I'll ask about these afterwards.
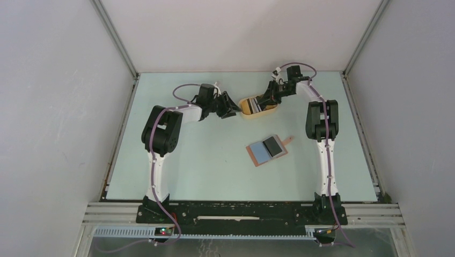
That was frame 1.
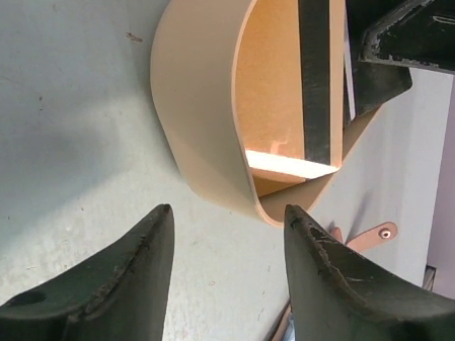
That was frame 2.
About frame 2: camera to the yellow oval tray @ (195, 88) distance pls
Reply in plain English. Seen from the camera, the yellow oval tray @ (195, 88) lies at a depth of 5.4 inches.
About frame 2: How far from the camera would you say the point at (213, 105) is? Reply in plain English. Measured from the camera, the point at (213, 105) is 5.3 inches away.
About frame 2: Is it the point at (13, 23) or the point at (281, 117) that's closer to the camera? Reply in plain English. The point at (13, 23) and the point at (281, 117) differ in depth, and the closer of them is the point at (13, 23).
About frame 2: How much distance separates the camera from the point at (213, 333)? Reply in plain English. The picture puts the point at (213, 333) at a depth of 9.1 inches.
